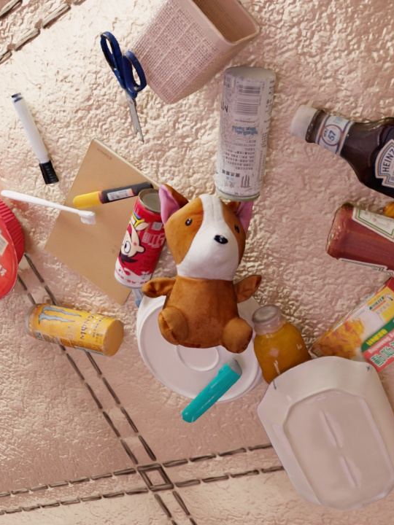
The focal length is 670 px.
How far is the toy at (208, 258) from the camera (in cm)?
80.5
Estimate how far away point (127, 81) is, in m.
0.778
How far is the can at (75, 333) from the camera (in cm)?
102.3
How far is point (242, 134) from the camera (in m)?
0.739
